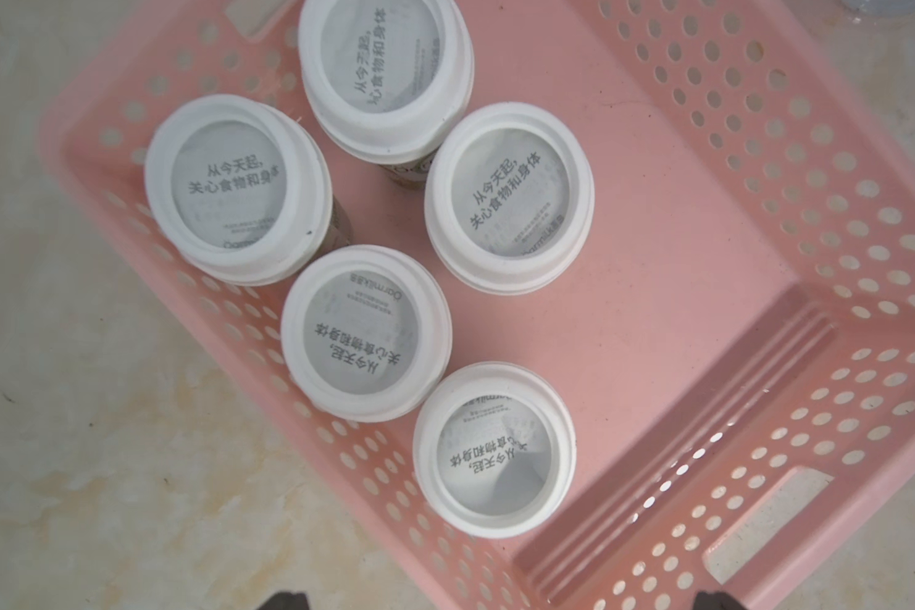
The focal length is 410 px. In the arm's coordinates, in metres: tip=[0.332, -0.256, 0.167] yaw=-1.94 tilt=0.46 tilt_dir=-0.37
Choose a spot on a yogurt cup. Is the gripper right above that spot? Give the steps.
Yogurt cup: at (496, 436)
Spot straight below the gripper: (484, 487)
Error right in the picture ≈ 0.005 m
Error up in the picture ≈ 0.020 m
Picture right, in the arm's axes = (cos(yaw), sin(yaw)) = (cos(-1.94), sin(-1.94)) = (-0.361, -0.933)
Picture up, in the arm's axes = (-sin(yaw), cos(yaw)) = (0.933, -0.361)
Move = error right × picture right + error up × picture up = 0.005 × (-0.361, -0.933) + 0.020 × (0.933, -0.361) = (0.017, -0.012) m
Goal = tip + move = (0.332, -0.256) + (0.017, -0.012) = (0.349, -0.268) m
Distance to move = √(0.017² + (-0.012)²) = 0.021 m
Lined up (within 0.02 m)? 0.021 ≥ 0.02, so no
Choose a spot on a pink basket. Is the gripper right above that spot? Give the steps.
Pink basket: at (780, 320)
Spot straight below the gripper: (484, 487)
Error right in the picture ≈ 0.171 m
Error up in the picture ≈ 0.074 m
Picture right, in the arm's axes = (cos(yaw), sin(yaw)) = (cos(-1.94), sin(-1.94)) = (-0.361, -0.933)
Picture up, in the arm's axes = (-sin(yaw), cos(yaw)) = (0.933, -0.361)
Move = error right × picture right + error up × picture up = 0.171 × (-0.361, -0.933) + 0.074 × (0.933, -0.361) = (0.007, -0.186) m
Goal = tip + move = (0.332, -0.256) + (0.007, -0.186) = (0.339, -0.442) m
Distance to move = √(0.007² + (-0.186)²) = 0.186 m
Lined up (within 0.02 m)? 0.186 ≥ 0.02, so no
